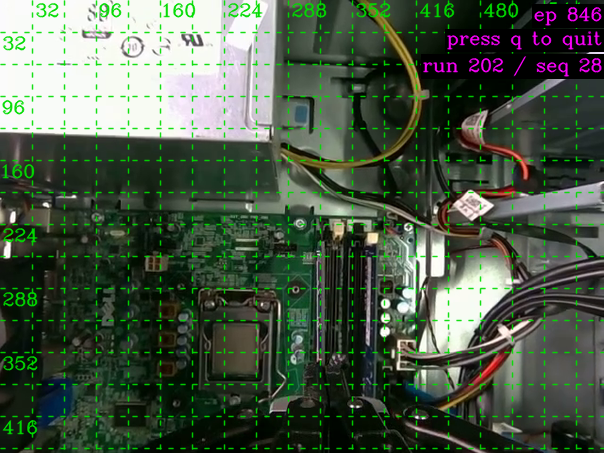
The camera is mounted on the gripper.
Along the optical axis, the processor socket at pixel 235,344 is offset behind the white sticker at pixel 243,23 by 5.1 inches.
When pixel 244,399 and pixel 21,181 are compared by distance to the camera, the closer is pixel 21,181.
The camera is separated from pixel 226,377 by 9.4 inches.
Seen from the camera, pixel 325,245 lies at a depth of 9.6 inches.
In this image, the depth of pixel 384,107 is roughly 10.4 inches.
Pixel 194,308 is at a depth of 9.6 inches.
